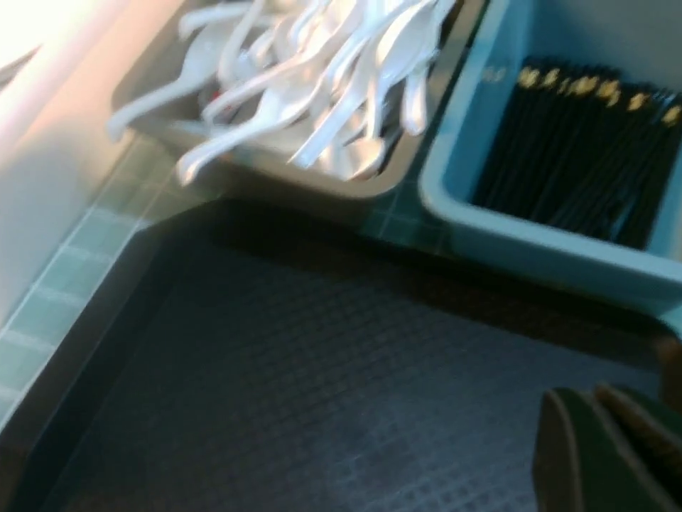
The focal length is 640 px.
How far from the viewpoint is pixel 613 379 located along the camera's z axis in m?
0.444

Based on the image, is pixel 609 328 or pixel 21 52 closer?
pixel 609 328

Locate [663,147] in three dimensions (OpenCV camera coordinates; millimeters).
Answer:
(278, -93, 554)

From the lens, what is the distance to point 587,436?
87mm

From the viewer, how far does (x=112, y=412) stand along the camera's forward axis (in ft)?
1.438

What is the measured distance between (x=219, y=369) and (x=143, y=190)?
0.192 metres

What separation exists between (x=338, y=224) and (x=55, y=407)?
0.773 feet

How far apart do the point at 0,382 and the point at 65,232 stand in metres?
0.129

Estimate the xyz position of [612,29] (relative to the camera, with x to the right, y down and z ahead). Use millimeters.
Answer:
(244, -204, 581)

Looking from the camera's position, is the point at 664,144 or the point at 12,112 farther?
the point at 664,144

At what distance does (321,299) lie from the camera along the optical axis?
484 millimetres

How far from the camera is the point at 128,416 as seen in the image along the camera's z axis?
43.7cm

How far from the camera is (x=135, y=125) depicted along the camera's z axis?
18.12 inches

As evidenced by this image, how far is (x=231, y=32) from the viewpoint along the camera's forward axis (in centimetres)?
52.7

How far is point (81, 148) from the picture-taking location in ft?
1.680

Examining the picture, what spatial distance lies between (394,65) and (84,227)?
11.19 inches

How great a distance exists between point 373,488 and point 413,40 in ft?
1.053

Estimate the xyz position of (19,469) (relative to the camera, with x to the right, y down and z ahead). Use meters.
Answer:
(-0.195, 0.130, 0.395)

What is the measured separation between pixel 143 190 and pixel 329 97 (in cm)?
18.7

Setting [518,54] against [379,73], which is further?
[518,54]

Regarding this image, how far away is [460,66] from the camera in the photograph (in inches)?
19.83
